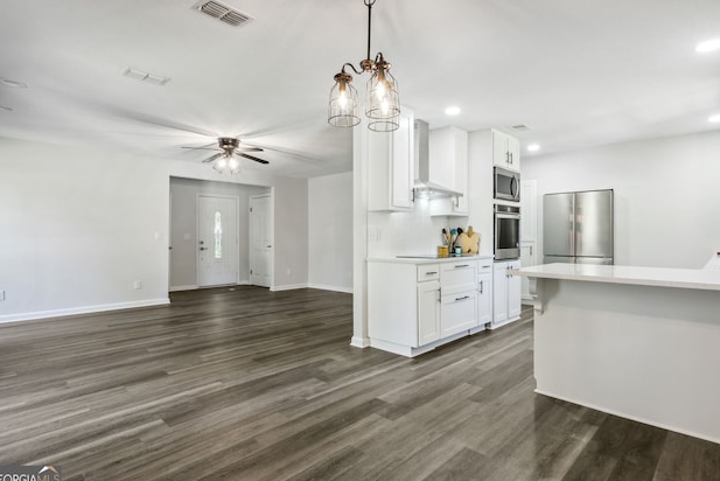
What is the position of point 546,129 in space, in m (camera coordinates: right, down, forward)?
(2.33, -1.39, 4.69)

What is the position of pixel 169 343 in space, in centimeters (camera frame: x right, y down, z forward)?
(-204, 111, 402)

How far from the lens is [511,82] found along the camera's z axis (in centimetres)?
328

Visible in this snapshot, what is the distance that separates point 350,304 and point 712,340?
187 inches

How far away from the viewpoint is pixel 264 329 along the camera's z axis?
4601 millimetres

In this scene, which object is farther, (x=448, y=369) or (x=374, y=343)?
(x=374, y=343)

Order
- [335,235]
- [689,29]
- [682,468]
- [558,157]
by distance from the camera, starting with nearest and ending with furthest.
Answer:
[682,468], [689,29], [558,157], [335,235]

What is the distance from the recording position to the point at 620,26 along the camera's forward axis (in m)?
2.39

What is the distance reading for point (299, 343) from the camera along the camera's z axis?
13.1 ft

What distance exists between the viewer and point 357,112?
3.85 metres

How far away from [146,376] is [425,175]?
3267 mm

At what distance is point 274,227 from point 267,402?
226 inches

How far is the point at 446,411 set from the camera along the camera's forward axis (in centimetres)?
243

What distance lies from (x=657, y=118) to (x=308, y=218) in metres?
6.37

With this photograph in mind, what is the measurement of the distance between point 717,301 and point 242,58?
3.44 meters

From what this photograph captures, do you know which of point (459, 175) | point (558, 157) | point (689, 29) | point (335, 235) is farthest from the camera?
point (335, 235)

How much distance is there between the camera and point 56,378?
9.96ft

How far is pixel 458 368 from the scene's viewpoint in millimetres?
3237

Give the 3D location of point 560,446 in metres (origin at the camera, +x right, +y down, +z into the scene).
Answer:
(1.08, 1.11, 2.02)

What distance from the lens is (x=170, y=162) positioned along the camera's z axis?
252 inches

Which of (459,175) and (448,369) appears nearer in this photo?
(448,369)

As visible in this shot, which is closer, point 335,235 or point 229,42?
point 229,42

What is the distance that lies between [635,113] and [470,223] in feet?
6.91
